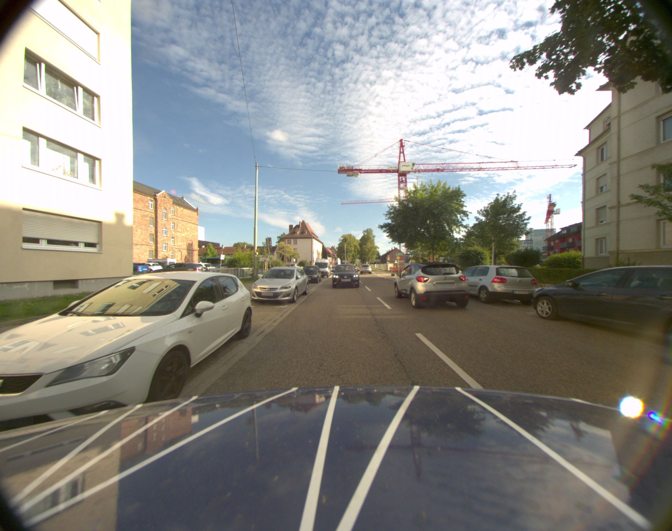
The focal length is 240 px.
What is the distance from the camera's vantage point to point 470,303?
6.38 meters

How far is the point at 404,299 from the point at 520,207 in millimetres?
11817

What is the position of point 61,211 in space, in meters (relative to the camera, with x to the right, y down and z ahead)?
(-10.55, -2.14, 9.01)

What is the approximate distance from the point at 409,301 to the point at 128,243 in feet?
44.8

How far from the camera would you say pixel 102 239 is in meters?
10.5

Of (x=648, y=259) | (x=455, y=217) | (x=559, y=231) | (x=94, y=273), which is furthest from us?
(x=559, y=231)

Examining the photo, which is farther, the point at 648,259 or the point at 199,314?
the point at 648,259

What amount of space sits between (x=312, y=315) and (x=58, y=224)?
10.4 metres

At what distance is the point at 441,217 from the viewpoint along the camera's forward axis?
24.3 metres

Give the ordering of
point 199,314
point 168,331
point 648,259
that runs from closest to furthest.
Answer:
1. point 168,331
2. point 199,314
3. point 648,259

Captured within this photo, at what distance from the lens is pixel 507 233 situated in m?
14.7

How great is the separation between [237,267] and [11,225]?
15.3 meters

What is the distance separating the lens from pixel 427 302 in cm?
663

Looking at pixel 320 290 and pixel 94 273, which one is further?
pixel 320 290

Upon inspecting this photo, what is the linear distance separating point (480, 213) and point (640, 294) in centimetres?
1409

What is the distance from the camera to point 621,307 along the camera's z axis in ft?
14.8

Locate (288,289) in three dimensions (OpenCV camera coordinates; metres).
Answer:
(-1.93, 0.83, 9.26)

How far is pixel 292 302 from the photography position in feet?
31.0

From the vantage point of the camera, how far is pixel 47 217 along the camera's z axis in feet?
28.7

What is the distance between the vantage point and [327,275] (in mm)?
30493

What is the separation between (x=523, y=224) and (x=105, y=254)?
22.8 meters

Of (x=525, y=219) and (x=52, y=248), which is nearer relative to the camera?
(x=52, y=248)

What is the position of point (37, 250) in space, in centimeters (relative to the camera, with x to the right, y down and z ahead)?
(-1078, -62, 848)
